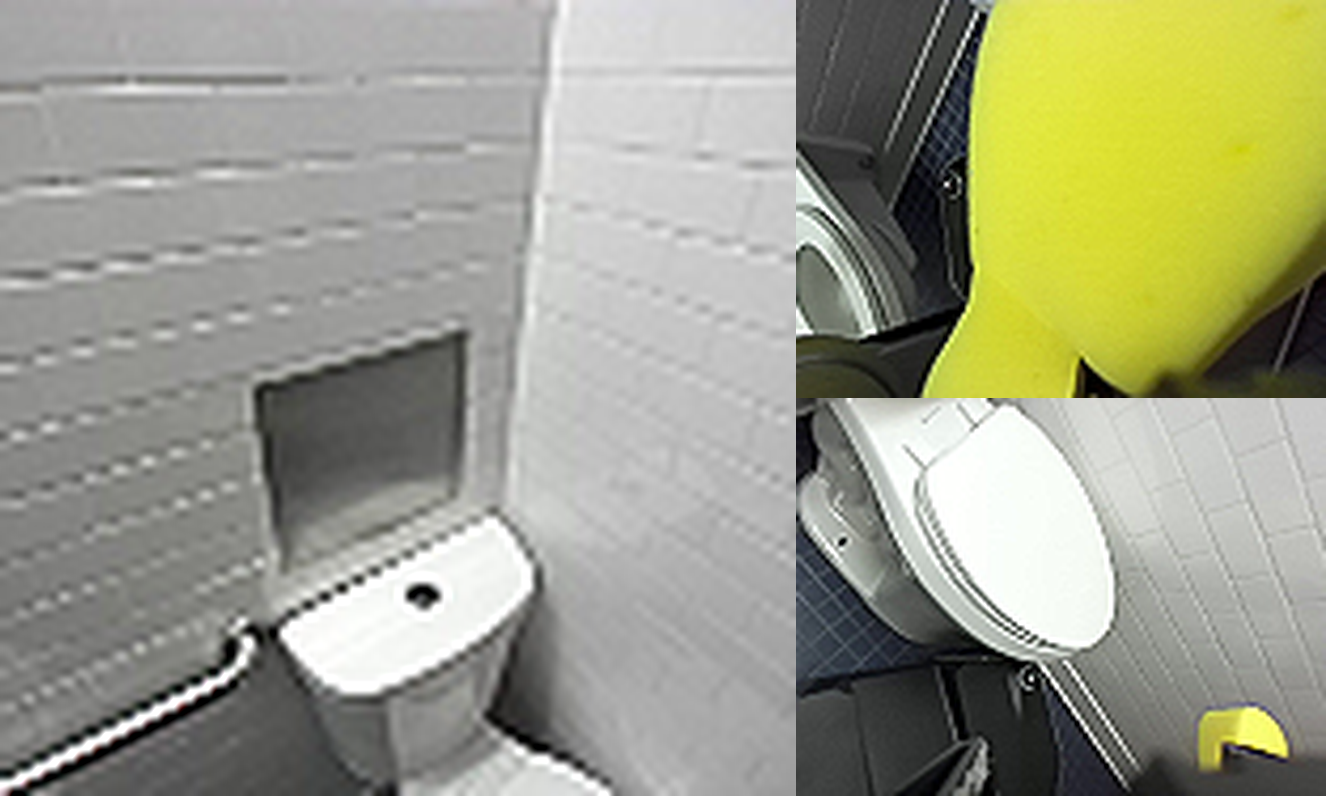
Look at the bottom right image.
1. In this picture, how far from the camera is the surface at (955,611)?
The depth is 22.2 inches.
2. What's the z-distance of the lid at pixel (1018,535) from the camera?
Around 24.0 inches.
3. nearer the camera? the white tiled wall at pixel (1272,535) or the surface at (908,467)
The surface at (908,467) is the nearer one.
4. The surface at (1107,531) closer than 20 inches to the lens?
No.
5. Estimate how far from the lens the surface at (1074,666) is.
Somewhere near 47.6 inches.
6. What is the direct line distance between the surface at (1074,666) and the white tiled wall at pixel (1272,535)?
It's about 27.5 inches.
